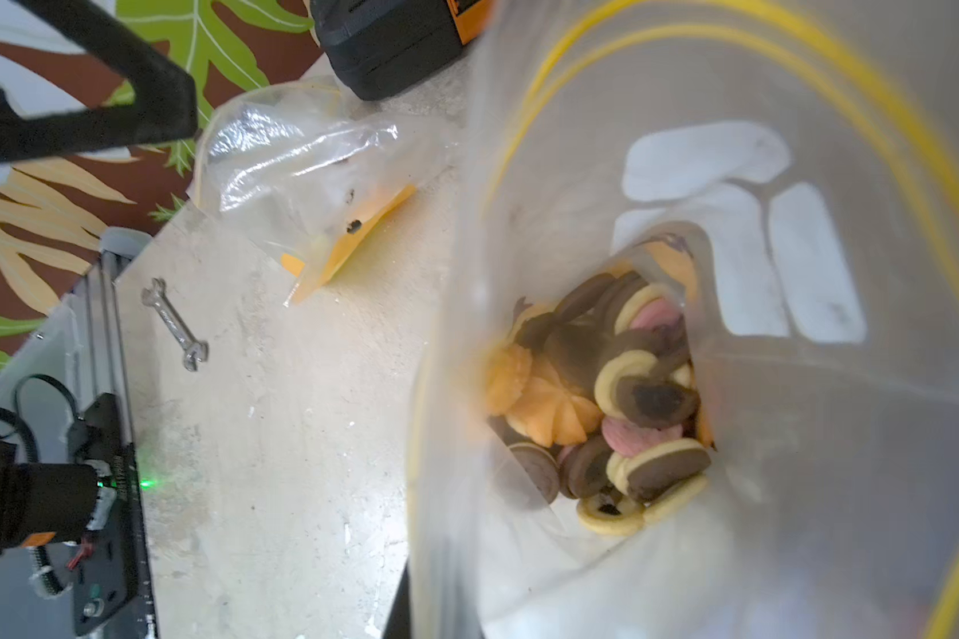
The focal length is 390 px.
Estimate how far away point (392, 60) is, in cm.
31.2
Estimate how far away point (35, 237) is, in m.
0.459
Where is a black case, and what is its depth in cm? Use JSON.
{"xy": [386, 41], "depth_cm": 29.9}
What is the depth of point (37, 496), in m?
0.315
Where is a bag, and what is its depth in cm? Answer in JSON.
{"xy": [306, 165], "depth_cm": 25.8}
